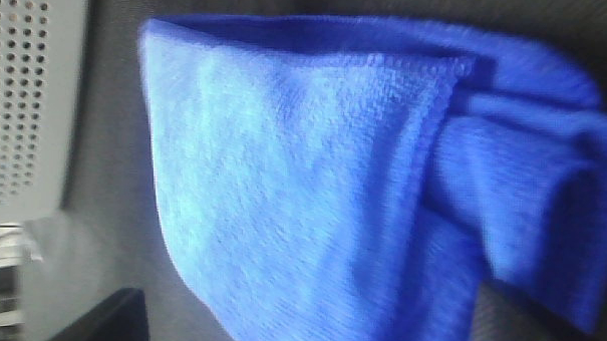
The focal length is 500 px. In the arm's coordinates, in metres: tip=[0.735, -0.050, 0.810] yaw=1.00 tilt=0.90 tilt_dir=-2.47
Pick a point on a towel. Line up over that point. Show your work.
Towel: pixel (358, 167)
Going straight down, the gripper lands at: (374, 299)
Error right in the picture ≈ -0.010 m
Error up in the picture ≈ 0.035 m
Picture right, in the arm's axes = (cos(yaw), sin(yaw)) = (cos(1.00), sin(1.00)) = (0.540, 0.841)
Picture up, in the arm's axes = (-sin(yaw), cos(yaw)) = (-0.841, 0.540)
Move = error right × picture right + error up × picture up = -0.010 × (0.540, 0.841) + 0.035 × (-0.841, 0.540) = (-0.035, 0.010) m
Target = tip + move = (0.735, -0.050) + (-0.035, 0.010) = (0.700, -0.040) m
Length of the move = √((-0.035)² + 0.010²) = 0.036 m
Lined up to begin with (within 0.02 m)? 0.036 ≥ 0.02, so no
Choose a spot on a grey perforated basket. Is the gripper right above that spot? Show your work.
Grey perforated basket: pixel (35, 4)
Going straight down, the gripper lands at: (374, 299)
Error right in the picture ≈ -0.313 m
Error up in the picture ≈ 0.133 m
Picture right, in the arm's axes = (cos(yaw), sin(yaw)) = (cos(1.00), sin(1.00)) = (0.540, 0.841)
Picture up, in the arm's axes = (-sin(yaw), cos(yaw)) = (-0.841, 0.540)
Move = error right × picture right + error up × picture up = -0.313 × (0.540, 0.841) + 0.133 × (-0.841, 0.540) = (-0.281, -0.191) m
Target = tip + move = (0.735, -0.050) + (-0.281, -0.191) = (0.454, -0.241) m
Length of the move = √((-0.281)² + (-0.191)²) = 0.340 m
Lined up (within 0.02 m)? 0.340 ≥ 0.02, so no
